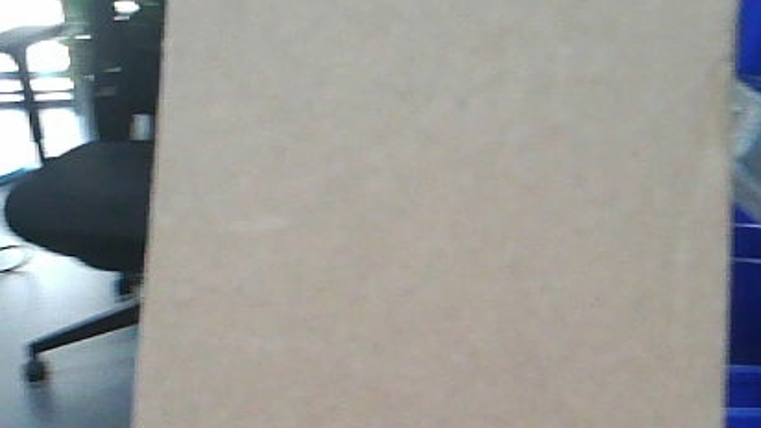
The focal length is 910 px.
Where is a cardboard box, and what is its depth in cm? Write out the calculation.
Position in the image: (438, 292)
Edge pixels: (144, 299), (725, 321)
Apparent size = sqrt((725 - 144)**2 + (321 - 299)**2) = 581 px
True size ~ 4.8 cm
Depth = focal length * true size / apparent size = 910 * 4.8 / 581 = 7.5 cm
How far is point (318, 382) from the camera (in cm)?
7.3
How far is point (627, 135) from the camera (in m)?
0.077
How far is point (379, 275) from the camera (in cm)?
7.3
